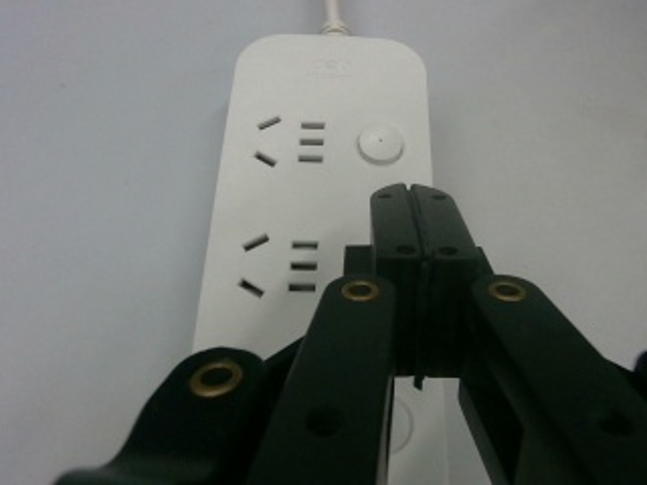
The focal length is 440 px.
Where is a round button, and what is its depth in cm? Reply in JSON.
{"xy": [379, 140], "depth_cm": 14.3}
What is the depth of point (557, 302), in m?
0.160
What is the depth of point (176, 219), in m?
0.163
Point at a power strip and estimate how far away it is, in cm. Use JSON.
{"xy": [326, 142], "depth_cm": 14.3}
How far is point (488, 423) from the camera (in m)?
0.071
